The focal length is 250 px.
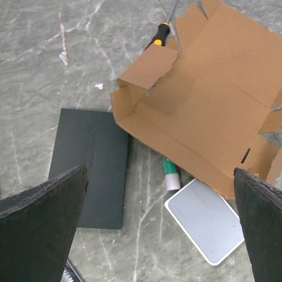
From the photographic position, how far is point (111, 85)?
0.410 m

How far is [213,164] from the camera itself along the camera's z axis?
1.162 feet

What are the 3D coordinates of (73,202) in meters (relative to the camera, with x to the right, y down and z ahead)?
(-0.034, 0.032, 0.135)

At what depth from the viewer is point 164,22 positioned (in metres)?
0.421

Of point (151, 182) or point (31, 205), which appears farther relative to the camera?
point (151, 182)

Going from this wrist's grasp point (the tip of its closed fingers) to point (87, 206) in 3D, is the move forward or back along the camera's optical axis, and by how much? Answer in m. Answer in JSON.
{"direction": "forward", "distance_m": 0.183}

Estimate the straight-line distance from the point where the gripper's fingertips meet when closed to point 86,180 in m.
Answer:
0.044

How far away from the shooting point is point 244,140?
37.9cm

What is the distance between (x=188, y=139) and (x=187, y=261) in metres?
0.167

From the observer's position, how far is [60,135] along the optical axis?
36.2cm

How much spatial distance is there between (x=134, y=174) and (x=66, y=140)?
10.5 centimetres

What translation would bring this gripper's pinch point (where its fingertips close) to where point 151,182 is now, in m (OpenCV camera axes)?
(0.005, 0.042, 0.216)

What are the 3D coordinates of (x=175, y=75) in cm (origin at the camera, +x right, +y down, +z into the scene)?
(5.7, -10.7, 41.3)

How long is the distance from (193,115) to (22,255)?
1.081ft

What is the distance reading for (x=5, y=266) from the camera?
0.267 feet

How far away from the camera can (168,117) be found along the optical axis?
1.231 feet

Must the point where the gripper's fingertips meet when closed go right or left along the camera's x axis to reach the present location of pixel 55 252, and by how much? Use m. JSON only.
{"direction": "left", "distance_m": 0.048}

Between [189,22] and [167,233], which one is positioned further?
[189,22]

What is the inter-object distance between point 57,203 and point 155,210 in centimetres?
25.4

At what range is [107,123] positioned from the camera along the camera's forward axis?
14.37 inches

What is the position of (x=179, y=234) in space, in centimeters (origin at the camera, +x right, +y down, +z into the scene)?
(5.3, 12.9, 34.3)

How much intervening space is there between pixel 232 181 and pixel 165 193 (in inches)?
3.75

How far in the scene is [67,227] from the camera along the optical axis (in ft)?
0.418

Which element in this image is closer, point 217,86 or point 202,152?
point 202,152

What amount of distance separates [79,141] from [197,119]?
176 millimetres

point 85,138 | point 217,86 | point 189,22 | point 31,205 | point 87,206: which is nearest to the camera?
point 31,205

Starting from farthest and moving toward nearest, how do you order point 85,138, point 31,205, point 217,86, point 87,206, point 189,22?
point 189,22 → point 217,86 → point 85,138 → point 87,206 → point 31,205
